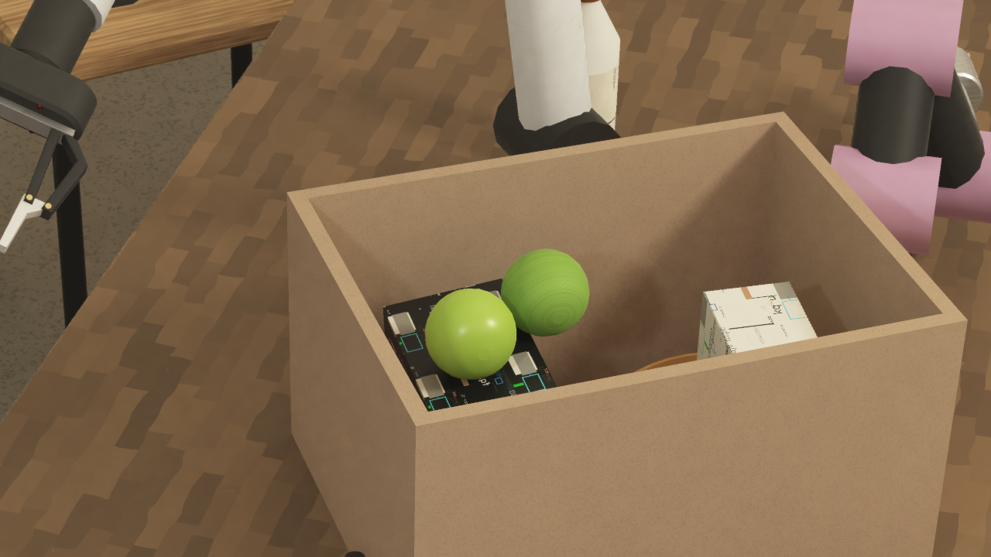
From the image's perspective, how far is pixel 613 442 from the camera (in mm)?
1787

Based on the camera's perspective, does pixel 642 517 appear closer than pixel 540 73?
Yes

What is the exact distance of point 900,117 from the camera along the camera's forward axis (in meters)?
2.05

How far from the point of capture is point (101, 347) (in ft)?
7.10

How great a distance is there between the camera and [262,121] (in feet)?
8.12

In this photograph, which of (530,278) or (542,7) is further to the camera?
(542,7)

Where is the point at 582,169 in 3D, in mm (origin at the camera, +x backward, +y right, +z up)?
(-2020, 66, 83)

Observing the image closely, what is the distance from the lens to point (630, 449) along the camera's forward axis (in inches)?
70.69

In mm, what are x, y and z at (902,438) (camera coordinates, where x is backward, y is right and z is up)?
(-1878, 286, -112)

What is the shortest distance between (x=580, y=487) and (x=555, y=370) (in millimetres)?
326

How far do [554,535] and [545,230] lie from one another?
0.31m

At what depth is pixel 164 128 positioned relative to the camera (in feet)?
12.00

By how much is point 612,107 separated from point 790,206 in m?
0.35

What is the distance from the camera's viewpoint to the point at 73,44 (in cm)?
201.1

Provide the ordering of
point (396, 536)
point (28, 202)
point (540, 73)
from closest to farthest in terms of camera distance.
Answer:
point (396, 536), point (28, 202), point (540, 73)

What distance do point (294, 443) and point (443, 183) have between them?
244 mm

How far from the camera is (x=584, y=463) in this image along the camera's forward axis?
1.79 m

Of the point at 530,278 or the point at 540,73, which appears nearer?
the point at 530,278

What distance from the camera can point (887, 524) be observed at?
192.0 cm

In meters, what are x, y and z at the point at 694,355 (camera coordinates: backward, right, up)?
(-2.043, 0.152, -0.059)

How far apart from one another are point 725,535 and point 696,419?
0.367ft

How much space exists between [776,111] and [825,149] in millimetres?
80

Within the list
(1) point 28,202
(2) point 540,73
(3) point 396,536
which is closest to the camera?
(3) point 396,536
